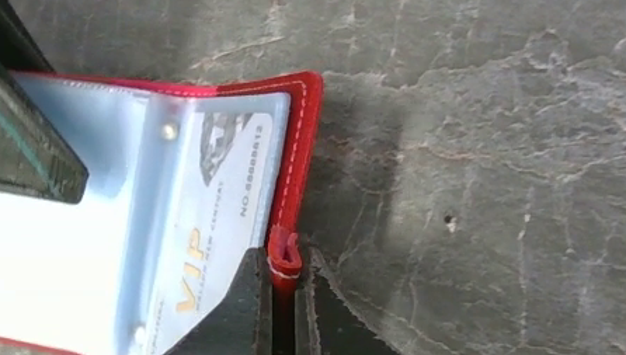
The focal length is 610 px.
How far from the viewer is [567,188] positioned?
161 millimetres

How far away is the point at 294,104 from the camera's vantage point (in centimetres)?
16.2

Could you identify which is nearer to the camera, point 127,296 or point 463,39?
point 463,39

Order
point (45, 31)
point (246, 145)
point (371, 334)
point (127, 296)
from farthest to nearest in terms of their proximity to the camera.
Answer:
1. point (45, 31)
2. point (127, 296)
3. point (246, 145)
4. point (371, 334)

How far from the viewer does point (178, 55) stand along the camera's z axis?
0.218 metres

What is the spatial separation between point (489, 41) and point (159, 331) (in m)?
0.134

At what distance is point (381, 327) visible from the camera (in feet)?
0.588

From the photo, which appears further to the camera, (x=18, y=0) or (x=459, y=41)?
(x=18, y=0)

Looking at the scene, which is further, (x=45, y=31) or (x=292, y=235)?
(x=45, y=31)

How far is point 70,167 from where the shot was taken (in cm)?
18.6

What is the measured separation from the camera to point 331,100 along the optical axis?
19.1 cm

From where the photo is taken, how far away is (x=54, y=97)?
19.8 centimetres

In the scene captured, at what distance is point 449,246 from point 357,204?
0.030 m

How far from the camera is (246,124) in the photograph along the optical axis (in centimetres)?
16.8

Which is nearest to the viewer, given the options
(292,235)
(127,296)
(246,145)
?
(292,235)

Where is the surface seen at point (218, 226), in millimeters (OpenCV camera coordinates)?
(-27, 14, 174)

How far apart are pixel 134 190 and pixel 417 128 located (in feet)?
0.299

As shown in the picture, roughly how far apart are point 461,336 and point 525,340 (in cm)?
1.7

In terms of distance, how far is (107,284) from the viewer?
19.9 centimetres

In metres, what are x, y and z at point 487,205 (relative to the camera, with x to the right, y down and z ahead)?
(0.048, 0.008, 0.169)

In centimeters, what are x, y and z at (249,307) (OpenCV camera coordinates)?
(-1.1, 2.2, 10.2)

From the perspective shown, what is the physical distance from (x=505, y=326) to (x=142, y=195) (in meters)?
0.116

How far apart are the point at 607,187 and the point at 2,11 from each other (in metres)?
0.192
